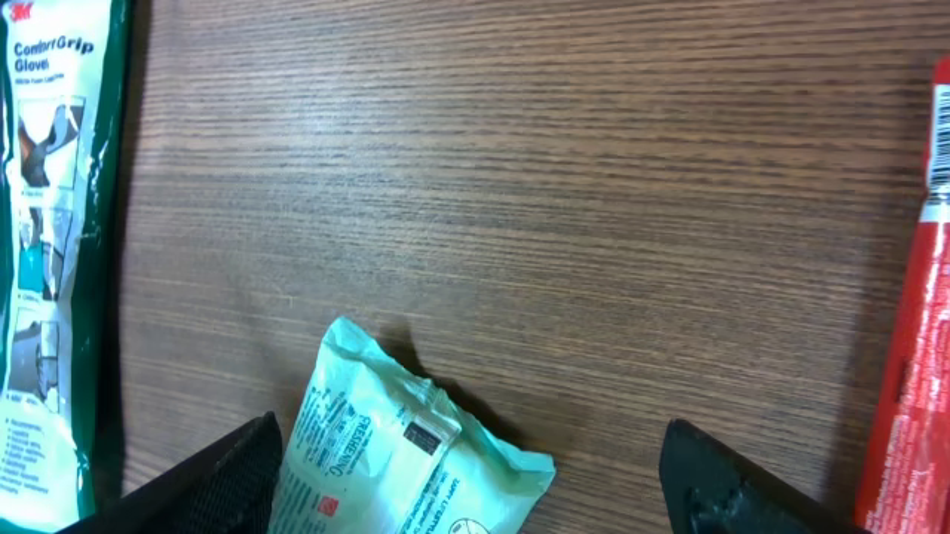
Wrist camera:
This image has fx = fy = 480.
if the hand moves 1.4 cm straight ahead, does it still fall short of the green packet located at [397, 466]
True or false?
True.
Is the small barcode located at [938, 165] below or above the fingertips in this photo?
Above.
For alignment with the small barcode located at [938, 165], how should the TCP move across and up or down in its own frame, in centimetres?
Right by 10.8 cm / up by 4.7 cm.
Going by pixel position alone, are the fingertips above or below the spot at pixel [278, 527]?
Above.
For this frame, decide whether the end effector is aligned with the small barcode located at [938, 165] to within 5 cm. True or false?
False.
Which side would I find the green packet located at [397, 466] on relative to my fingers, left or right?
Left.
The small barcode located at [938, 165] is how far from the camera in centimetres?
11.0 cm.
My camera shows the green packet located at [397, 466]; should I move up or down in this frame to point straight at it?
Down.
